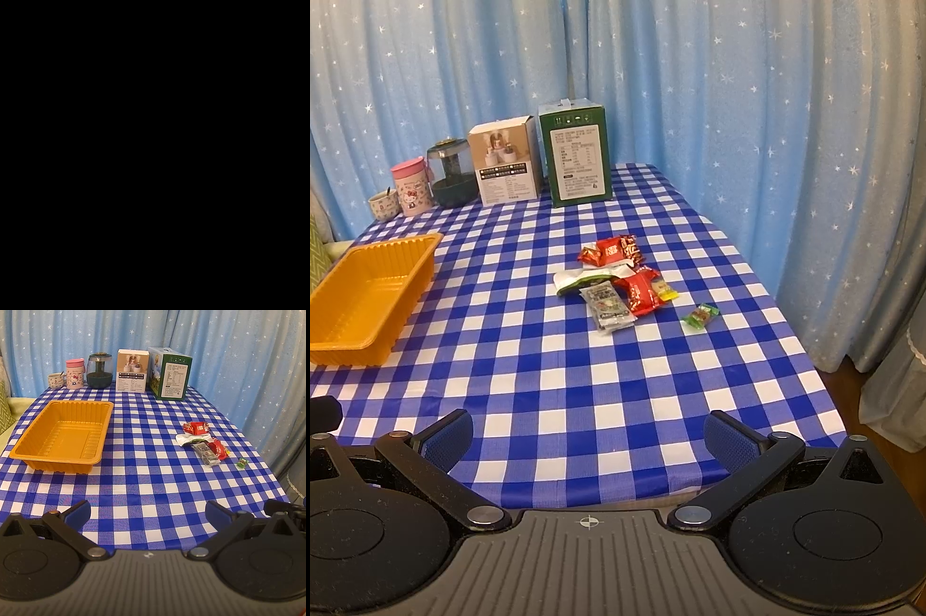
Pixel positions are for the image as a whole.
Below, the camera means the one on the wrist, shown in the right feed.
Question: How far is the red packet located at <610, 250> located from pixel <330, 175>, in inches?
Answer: Approx. 54.6 in.

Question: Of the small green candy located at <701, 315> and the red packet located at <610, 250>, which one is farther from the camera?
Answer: The red packet.

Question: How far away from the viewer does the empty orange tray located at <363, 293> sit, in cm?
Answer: Approx. 52.8 cm.

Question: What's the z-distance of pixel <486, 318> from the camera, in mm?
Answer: Approx. 460 mm.

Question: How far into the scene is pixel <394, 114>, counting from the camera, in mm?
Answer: Approx. 911 mm.

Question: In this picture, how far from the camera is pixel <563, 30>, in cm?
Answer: Approx. 72.7 cm.

